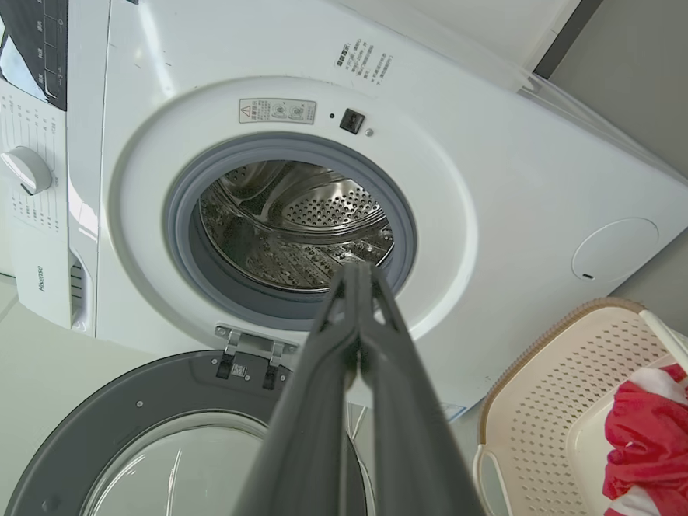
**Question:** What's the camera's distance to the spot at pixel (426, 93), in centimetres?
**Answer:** 37.7 centimetres.

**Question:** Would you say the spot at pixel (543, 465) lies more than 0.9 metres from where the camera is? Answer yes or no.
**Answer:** No.

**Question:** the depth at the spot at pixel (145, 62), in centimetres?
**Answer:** 36.9 centimetres.

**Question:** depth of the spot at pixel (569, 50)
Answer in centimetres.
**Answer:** 87.5 centimetres.

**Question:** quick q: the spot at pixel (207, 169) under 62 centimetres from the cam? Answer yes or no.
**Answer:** Yes.

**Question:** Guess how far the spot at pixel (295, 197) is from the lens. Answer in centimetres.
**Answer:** 91.1 centimetres.

